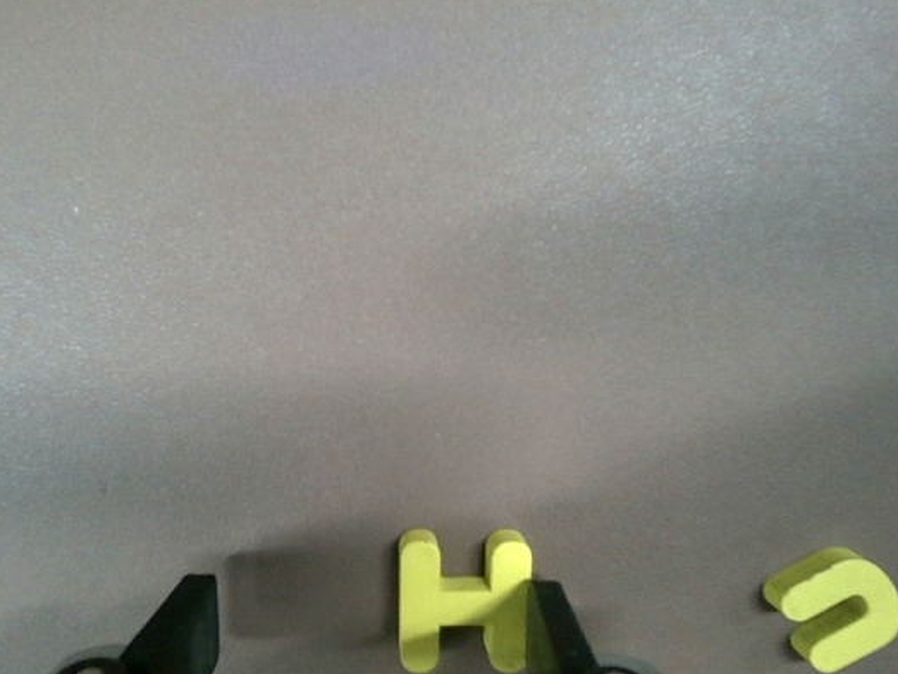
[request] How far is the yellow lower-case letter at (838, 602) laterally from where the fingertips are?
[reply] Right by 11.0cm.
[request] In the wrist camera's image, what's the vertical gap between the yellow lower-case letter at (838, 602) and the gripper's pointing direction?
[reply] Up by 0.9cm.
